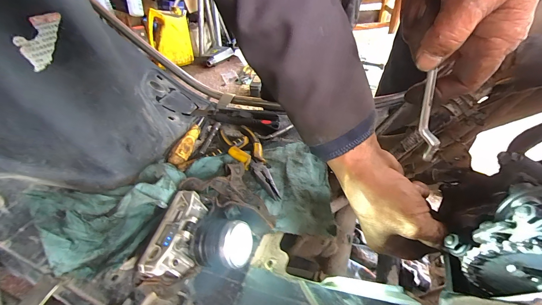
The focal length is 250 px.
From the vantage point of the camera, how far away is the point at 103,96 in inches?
13.02

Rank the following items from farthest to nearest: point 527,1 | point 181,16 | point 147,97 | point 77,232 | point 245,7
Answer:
1. point 181,16
2. point 147,97
3. point 77,232
4. point 245,7
5. point 527,1

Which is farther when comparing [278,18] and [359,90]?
[359,90]

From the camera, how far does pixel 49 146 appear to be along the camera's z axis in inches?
12.28

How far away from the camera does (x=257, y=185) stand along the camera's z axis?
12.99 inches

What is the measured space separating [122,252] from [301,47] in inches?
10.75

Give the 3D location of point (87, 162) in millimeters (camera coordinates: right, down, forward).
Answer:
(-251, 14, 339)

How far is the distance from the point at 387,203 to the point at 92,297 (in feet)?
0.99

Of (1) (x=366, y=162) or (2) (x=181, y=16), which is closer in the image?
(1) (x=366, y=162)

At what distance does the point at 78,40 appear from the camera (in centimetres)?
31.5

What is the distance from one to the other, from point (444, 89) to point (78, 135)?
40.7 cm

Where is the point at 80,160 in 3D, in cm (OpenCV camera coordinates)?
(-25.7, 1.0, 33.5)

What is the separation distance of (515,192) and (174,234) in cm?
27.5

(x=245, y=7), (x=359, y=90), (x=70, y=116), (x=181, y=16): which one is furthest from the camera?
(x=181, y=16)

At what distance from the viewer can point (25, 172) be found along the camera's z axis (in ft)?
1.05

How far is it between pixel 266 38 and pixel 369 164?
0.14 meters

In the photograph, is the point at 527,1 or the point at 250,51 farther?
the point at 250,51

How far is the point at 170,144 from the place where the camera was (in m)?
0.43

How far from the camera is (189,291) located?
237 mm

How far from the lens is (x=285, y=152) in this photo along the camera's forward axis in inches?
14.44

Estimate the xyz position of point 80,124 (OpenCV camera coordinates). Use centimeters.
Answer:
(-24.5, -3.6, 31.9)

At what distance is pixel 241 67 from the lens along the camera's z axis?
1.44m

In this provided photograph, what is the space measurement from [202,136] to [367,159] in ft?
1.00
